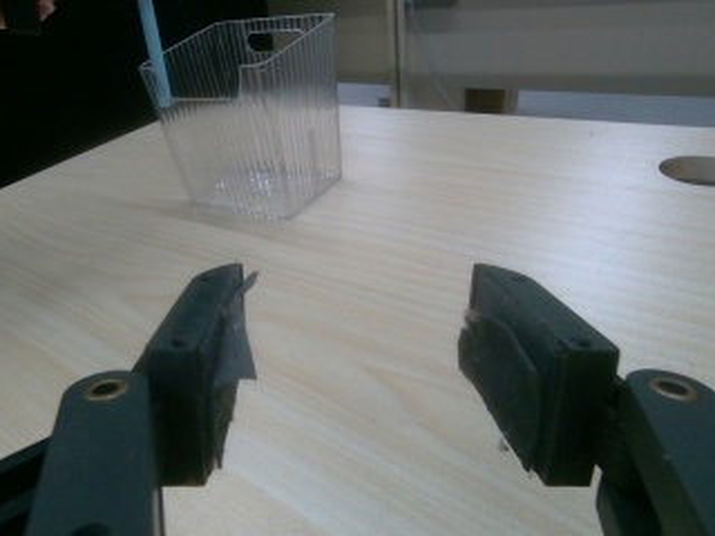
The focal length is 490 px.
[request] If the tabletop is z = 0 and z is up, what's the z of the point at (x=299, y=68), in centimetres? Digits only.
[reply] 9.5
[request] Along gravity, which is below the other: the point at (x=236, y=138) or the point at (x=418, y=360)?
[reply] point at (x=418, y=360)
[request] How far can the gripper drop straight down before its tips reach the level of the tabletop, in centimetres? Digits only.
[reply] 9.1
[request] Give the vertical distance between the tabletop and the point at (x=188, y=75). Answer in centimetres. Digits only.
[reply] 9.0
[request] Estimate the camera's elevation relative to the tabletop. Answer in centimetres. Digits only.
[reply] 16.0
